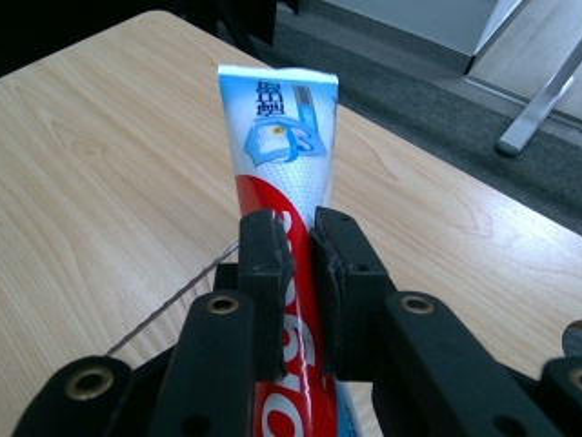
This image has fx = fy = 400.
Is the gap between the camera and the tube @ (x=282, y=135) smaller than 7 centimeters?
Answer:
no
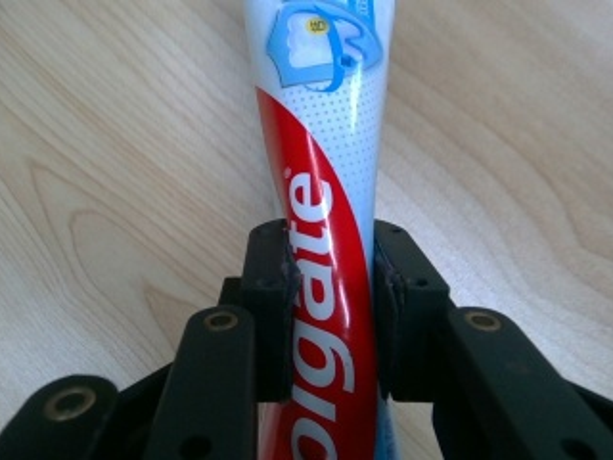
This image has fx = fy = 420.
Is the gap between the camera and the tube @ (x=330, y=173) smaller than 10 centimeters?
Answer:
yes
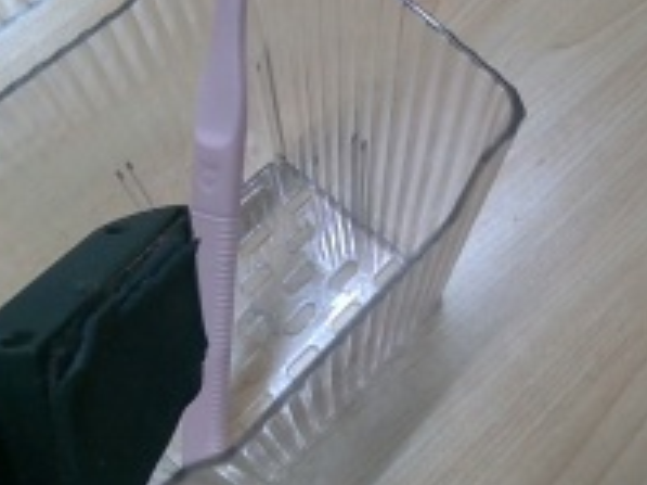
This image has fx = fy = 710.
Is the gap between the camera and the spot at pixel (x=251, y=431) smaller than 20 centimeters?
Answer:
yes
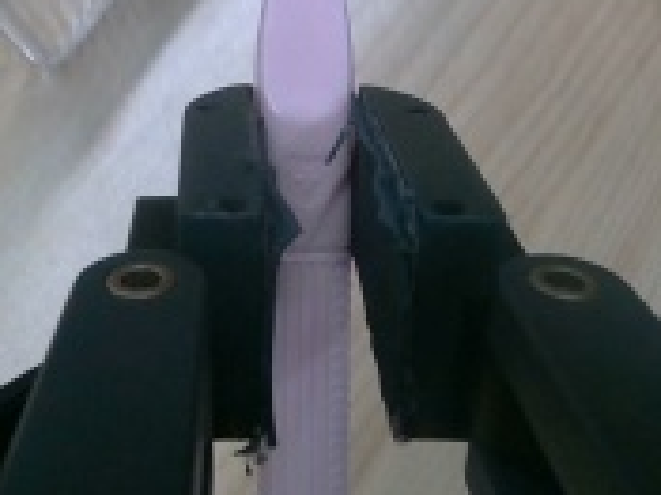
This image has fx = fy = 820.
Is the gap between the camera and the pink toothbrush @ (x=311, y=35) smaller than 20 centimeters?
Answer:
yes
